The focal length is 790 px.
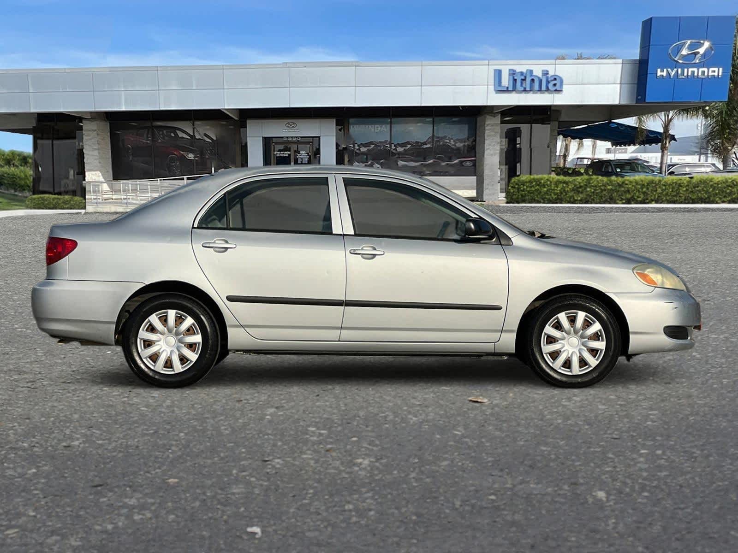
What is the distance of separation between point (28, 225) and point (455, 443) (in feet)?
70.2

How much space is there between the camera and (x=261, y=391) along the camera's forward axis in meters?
5.68

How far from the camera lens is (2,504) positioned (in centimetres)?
362

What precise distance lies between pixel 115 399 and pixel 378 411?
183cm

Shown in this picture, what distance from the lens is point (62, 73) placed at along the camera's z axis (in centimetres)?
3120

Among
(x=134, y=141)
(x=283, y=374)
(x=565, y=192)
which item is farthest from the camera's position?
(x=134, y=141)

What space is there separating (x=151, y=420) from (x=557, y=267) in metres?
2.93

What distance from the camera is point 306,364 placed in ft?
21.8

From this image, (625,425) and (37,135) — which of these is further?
(37,135)

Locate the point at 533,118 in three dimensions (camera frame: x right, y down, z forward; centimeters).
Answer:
(717, -689, 3447)

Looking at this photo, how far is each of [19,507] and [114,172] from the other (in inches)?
1307

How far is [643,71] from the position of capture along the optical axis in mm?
30234

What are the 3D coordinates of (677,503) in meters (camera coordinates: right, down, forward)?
(1.41, 1.03, 3.60)

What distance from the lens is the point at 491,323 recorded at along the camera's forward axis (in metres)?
5.64

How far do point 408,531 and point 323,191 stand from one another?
3.05m

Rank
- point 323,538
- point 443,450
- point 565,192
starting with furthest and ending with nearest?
1. point 565,192
2. point 443,450
3. point 323,538

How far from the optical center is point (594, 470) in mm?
4023

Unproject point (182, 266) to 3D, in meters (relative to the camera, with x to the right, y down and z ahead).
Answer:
(-1.32, -0.07, 5.59)

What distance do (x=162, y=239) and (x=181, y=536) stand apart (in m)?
2.80

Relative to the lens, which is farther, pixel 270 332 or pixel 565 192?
pixel 565 192

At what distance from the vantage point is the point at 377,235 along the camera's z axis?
5676mm

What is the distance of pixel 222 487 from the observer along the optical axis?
12.5 feet

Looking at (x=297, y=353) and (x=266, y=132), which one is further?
(x=266, y=132)
